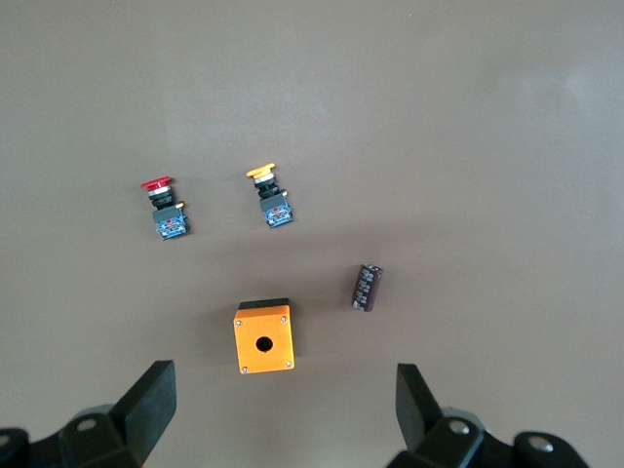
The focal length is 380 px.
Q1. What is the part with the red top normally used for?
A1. Switching a machine on or off

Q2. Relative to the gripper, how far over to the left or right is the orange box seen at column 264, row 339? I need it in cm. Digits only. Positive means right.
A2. -5.3

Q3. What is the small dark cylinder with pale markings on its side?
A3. A capacitor

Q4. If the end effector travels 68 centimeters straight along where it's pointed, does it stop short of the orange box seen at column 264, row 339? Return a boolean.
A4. False

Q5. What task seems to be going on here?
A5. A gripper seems to be getting ready to pick up one of the parts on the grey surface.

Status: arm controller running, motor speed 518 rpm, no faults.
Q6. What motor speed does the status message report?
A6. The reported motor speed is 518 rpm.

